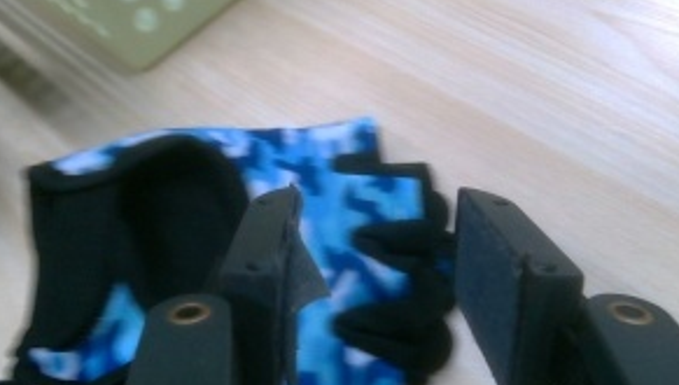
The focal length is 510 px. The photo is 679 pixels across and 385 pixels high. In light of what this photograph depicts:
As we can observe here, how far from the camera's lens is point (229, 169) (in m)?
0.150

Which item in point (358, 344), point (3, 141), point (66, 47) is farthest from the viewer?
point (66, 47)

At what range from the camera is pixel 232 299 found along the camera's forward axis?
2.81 inches

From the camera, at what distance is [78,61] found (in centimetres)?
23.4

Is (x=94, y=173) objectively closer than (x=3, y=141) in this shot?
Yes

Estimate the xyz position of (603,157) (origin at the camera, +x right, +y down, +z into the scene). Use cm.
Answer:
(8.9, -1.2, 17.2)

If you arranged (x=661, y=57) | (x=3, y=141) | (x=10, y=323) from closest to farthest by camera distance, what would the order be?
(x=10, y=323) < (x=661, y=57) < (x=3, y=141)

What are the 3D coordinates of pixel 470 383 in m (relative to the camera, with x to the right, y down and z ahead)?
(0.036, 0.053, 0.140)

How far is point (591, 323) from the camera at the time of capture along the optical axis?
0.068 m

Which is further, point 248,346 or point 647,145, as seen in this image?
point 647,145

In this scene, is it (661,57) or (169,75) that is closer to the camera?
(661,57)

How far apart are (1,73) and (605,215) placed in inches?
10.43

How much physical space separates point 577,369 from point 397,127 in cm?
13.0

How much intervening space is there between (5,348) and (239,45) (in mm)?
147

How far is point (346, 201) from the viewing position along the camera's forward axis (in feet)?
0.496

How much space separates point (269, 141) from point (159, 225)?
4.3 cm

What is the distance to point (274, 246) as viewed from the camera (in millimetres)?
79

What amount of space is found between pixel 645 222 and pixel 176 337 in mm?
150

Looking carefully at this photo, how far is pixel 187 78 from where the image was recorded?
0.715 ft

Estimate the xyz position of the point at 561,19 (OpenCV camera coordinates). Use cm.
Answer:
(9.0, -7.1, 20.8)

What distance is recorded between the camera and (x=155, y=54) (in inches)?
8.69

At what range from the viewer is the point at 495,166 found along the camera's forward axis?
0.576ft

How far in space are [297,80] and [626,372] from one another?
0.173m
